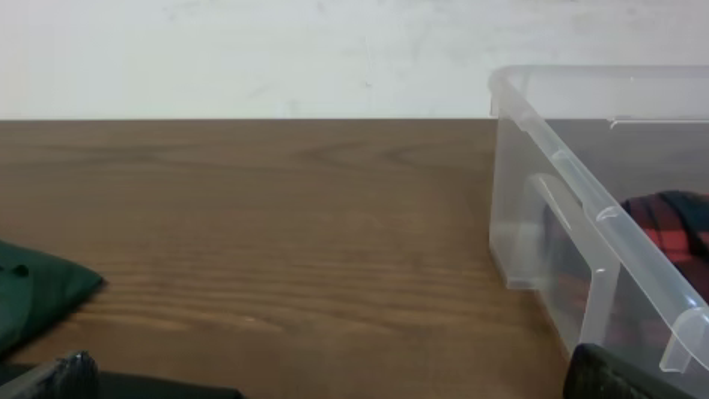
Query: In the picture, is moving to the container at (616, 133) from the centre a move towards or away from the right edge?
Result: Towards
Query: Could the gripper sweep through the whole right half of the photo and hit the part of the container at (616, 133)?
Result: Yes
